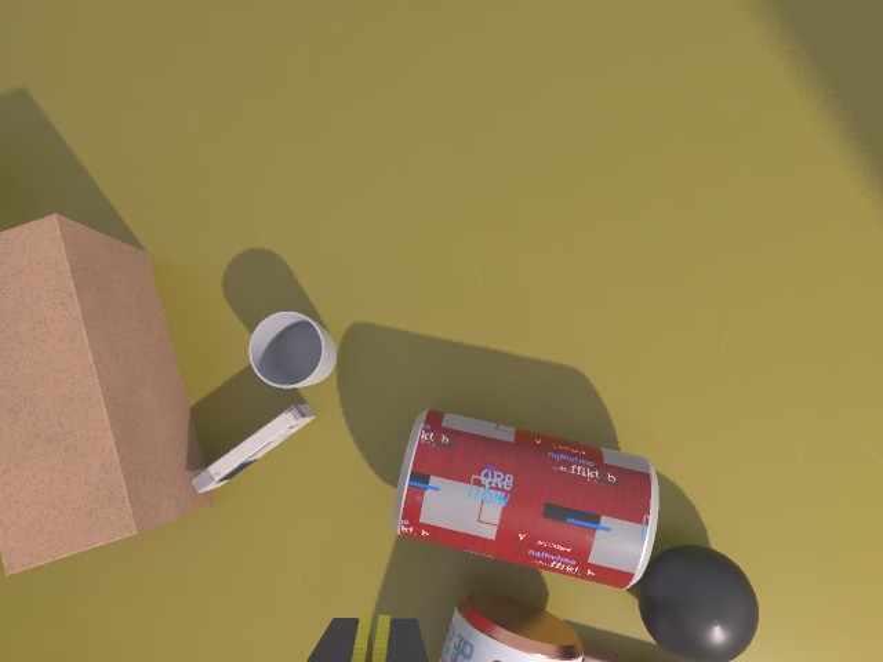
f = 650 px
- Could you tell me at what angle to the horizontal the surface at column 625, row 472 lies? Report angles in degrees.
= 49
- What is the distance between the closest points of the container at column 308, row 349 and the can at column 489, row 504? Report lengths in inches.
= 2.3
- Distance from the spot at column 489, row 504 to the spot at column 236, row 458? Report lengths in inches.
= 5.5
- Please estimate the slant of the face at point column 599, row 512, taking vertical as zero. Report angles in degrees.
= 82
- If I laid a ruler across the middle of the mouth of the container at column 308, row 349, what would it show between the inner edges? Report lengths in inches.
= 1.5
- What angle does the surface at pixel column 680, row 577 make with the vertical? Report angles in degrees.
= 40
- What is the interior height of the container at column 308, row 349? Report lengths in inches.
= 1.4
